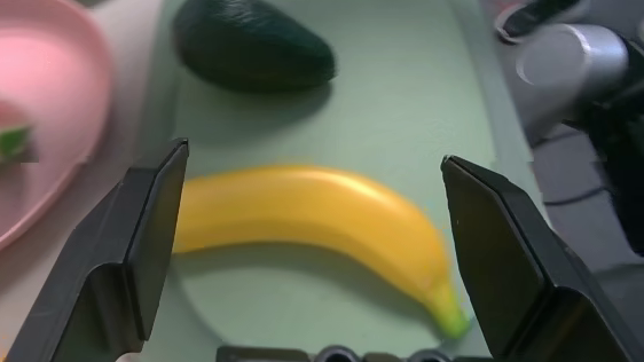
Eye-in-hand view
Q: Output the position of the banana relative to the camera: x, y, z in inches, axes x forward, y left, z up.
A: (7.4, -1.0, -1.2)
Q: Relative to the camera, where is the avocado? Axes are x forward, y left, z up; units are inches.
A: (9.0, 0.8, 2.0)
